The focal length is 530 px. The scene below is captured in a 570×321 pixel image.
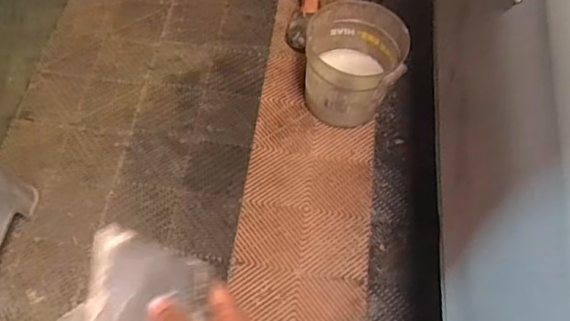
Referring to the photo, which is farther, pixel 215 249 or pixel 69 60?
pixel 69 60

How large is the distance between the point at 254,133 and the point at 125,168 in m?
0.44

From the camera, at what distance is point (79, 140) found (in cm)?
170.0

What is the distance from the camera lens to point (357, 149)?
1.77m

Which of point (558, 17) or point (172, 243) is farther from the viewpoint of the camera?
point (172, 243)

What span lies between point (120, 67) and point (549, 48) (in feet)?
4.61

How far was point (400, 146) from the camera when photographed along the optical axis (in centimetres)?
178.7

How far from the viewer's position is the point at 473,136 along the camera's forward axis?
1195 millimetres

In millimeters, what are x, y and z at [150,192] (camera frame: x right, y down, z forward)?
(-425, 101, 1642)

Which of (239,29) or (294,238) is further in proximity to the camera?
(239,29)

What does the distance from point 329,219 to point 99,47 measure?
1030 millimetres

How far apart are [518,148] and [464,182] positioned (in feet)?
0.83

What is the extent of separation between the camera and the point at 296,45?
193.3cm

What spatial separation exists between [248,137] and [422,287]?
2.352 feet

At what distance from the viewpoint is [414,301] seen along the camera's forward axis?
1475 mm

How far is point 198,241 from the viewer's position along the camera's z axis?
60.62 inches

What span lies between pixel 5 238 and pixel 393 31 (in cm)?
134.2

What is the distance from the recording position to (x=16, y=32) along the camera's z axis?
1895 millimetres

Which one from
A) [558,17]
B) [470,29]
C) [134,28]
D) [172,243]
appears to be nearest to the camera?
[558,17]

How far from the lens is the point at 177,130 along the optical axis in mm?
1750

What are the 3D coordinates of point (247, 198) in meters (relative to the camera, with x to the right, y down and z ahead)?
(-0.119, 0.119, 1.637)

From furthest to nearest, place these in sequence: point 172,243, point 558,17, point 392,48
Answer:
point 392,48, point 172,243, point 558,17

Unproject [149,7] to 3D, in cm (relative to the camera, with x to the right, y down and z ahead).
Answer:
(-52.4, -58.8, 201.7)
